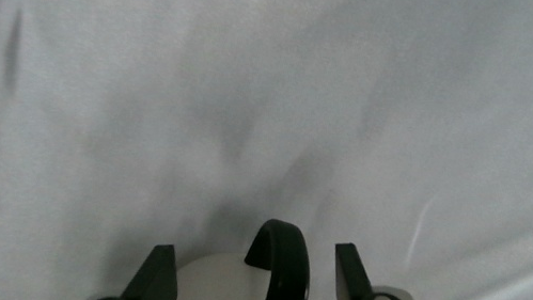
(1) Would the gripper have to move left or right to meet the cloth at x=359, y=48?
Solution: right
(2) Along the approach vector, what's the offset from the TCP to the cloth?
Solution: 4.7 centimeters
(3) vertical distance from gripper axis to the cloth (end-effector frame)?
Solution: up 8.5 centimeters
